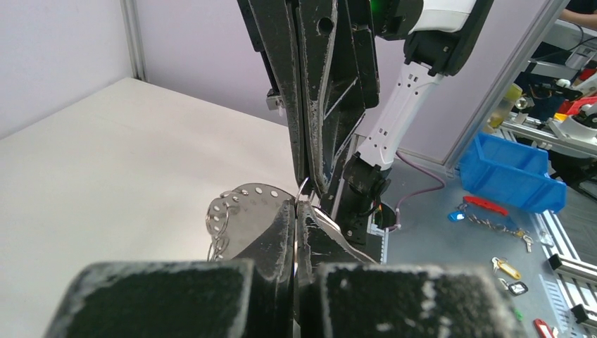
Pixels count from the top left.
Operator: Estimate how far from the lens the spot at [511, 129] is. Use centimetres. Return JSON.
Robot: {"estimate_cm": 115.5}
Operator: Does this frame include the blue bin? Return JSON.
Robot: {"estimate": true}
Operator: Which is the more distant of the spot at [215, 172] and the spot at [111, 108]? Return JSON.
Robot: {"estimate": "spot at [111, 108]"}
